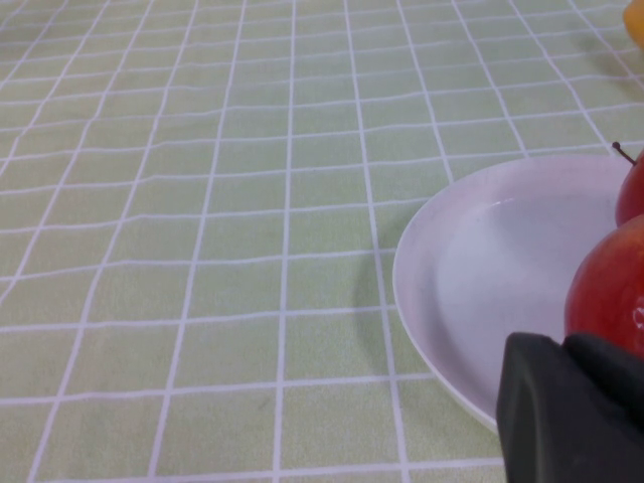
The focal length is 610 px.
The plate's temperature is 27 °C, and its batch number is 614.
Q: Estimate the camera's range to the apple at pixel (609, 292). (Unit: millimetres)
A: around 200 millimeters
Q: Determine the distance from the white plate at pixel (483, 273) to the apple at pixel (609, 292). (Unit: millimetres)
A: around 97 millimeters
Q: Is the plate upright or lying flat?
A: Lying flat
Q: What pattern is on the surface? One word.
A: Grid
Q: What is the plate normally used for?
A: Serving food
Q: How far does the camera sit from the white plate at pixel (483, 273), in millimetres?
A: around 296 millimeters
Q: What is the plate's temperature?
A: 27 °C
